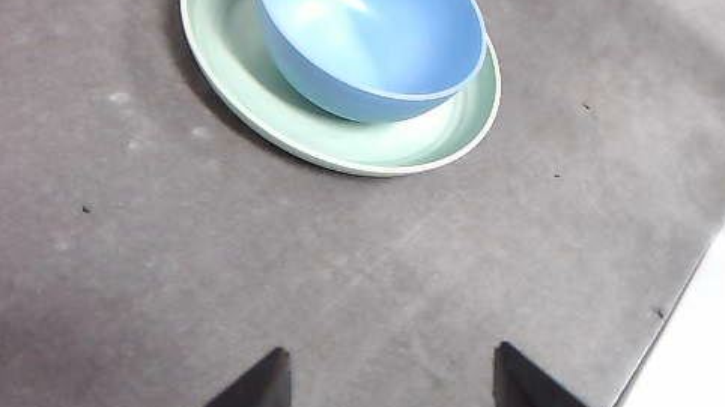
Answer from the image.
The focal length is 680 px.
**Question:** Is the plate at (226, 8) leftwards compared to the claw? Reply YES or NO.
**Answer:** YES

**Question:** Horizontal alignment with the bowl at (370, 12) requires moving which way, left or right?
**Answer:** Left, no doubt.

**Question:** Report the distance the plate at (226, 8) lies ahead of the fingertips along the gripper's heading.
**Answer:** About 32.1 centimeters, forward only.

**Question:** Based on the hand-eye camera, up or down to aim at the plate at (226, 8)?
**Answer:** Up, in the camera frame.

